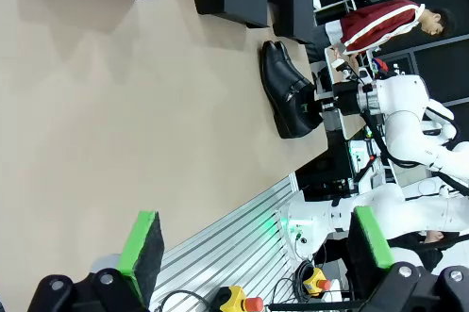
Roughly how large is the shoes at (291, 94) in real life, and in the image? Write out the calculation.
True size: about 26.7 cm
Opposite edges: (273, 41), (305, 135)
Size in the image = sqrt((305 - 273)^2 + (135 - 41)^2) = 99 px
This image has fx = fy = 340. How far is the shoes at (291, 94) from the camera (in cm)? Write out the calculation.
Distance from the camera = focal length * true size / size in the image = 340 * 26.7 / 99 = 91.7 cm
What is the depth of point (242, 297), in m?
0.734
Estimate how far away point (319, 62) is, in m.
2.209
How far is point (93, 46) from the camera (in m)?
0.425
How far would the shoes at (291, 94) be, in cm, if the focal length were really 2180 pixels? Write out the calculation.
Distance from the camera = focal length * true size / size in the image = 2180 * 26.7 / 99 = 587.9 cm
